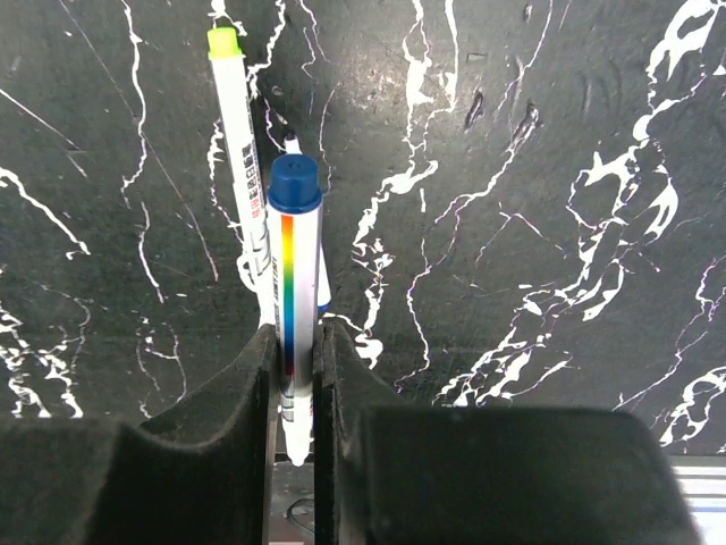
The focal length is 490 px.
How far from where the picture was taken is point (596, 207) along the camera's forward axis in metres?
0.217

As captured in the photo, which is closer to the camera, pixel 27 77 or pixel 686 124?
pixel 27 77

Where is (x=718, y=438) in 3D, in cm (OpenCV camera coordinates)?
(24.5, 11.5, 35.4)

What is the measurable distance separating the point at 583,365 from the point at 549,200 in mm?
120

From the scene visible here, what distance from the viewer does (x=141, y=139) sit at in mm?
174

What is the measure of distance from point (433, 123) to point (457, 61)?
0.022 m

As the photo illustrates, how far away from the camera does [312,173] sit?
0.095m

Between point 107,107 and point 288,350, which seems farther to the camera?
point 107,107

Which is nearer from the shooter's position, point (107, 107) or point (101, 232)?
point (107, 107)

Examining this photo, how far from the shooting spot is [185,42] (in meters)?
0.156

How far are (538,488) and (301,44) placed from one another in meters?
0.160

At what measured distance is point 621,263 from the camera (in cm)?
23.9

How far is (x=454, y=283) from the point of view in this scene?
0.773 feet

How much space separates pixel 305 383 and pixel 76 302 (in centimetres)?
14.0

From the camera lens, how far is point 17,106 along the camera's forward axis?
0.161 meters

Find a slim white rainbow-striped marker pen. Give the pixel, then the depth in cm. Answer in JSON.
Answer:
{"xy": [296, 267], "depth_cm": 10.8}

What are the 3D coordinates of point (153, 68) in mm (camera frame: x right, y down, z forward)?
(-70, -68, 159)

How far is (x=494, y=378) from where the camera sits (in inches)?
11.25
